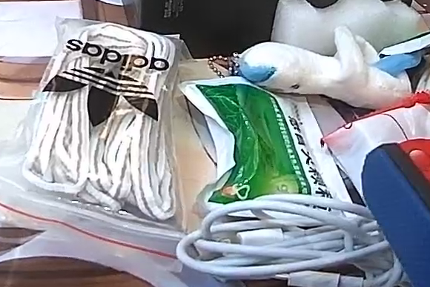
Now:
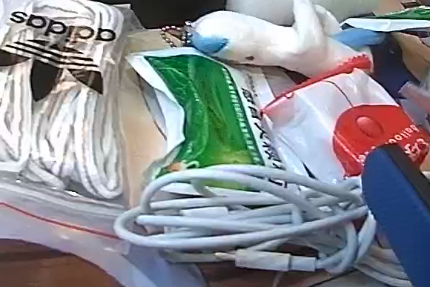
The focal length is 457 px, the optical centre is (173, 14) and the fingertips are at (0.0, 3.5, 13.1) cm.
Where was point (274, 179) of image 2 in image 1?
[322, 205]
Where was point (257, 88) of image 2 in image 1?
[302, 116]
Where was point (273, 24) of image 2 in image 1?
[317, 54]
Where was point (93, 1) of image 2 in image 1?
[145, 31]
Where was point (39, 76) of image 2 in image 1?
[96, 102]
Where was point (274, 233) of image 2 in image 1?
[330, 260]
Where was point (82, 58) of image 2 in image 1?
[137, 85]
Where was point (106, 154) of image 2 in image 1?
[160, 177]
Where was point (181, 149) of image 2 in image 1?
[232, 173]
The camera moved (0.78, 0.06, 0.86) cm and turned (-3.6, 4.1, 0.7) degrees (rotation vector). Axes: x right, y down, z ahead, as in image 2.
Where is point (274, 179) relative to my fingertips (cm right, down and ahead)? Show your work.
In image 1: (322, 205)
Lens distortion: too large to triangulate
Depth by eye ≈ 13.5 cm
Right of the camera ≈ 3.2 cm
Down from the camera ≈ 5.2 cm
Offset = (right, down, depth) - fingertips = (3.2, 5.2, 13.5) - (0.0, 3.5, 13.1) = (3.2, 1.7, 0.4) cm
Between the fingers? maybe
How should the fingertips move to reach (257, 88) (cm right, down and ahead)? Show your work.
In image 1: (302, 116)
Lens distortion: too large to triangulate
Depth by eye ≈ 20.1 cm
Right of the camera = (x - centre x) * depth / focal length = (257 - 173) * 20.1 / 457 = 3.7 cm
Down from the camera = (y - centre y) * depth / focal length = (88 - 14) * 20.1 / 457 = 3.3 cm
Offset = (right, down, depth) - fingertips = (3.7, 3.3, 20.1) - (0.0, 3.5, 13.1) = (3.7, -0.2, 7.0) cm
Between the fingers? no
